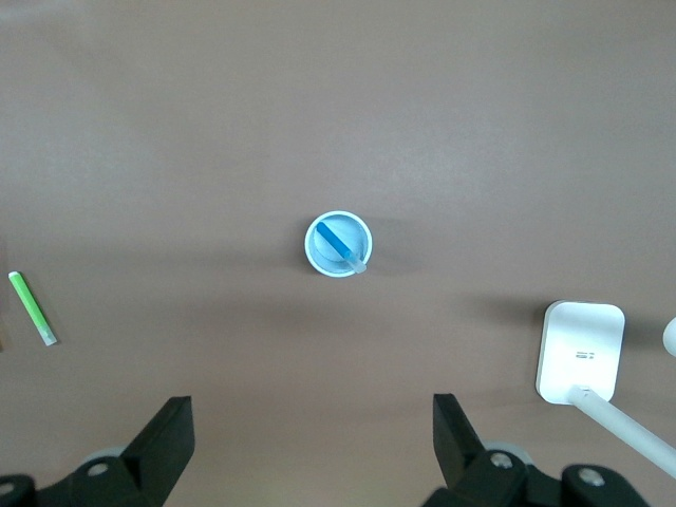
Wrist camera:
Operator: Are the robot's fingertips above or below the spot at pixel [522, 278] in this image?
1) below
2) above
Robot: 1)
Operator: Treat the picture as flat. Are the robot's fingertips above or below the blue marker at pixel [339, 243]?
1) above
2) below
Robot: 2)
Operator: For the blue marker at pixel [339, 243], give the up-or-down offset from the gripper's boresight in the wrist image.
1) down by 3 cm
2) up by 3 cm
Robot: 2)
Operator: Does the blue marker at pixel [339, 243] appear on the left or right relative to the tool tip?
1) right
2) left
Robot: 1)
